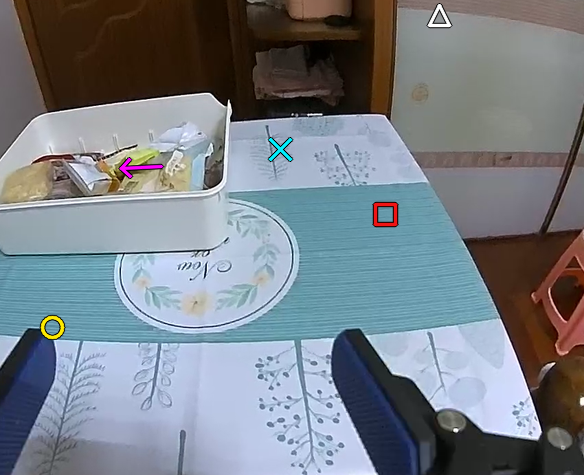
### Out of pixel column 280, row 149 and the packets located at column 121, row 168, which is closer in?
The packets located at column 121, row 168

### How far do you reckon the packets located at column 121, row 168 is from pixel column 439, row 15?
~847 mm

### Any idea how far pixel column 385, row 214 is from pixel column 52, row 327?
~398 mm

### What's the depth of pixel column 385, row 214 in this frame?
~507 mm

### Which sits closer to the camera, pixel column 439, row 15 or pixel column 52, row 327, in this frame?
Pixel column 52, row 327

